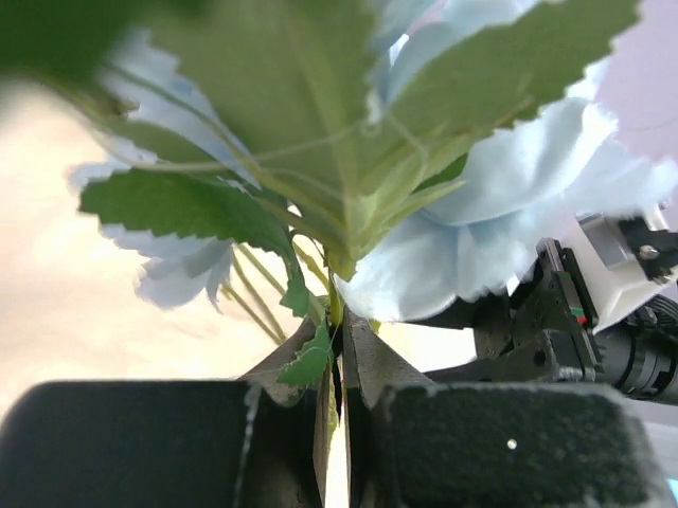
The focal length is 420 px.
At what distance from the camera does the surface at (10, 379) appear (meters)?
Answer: 0.332 meters.
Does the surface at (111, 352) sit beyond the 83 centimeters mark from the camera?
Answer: No.
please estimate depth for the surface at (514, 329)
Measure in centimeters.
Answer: 24.8 centimeters.
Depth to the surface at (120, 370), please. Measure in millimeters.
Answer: 374 millimeters.
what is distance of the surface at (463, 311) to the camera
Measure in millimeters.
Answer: 293 millimeters.
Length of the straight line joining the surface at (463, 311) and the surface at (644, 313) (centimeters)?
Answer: 10.7 centimeters.
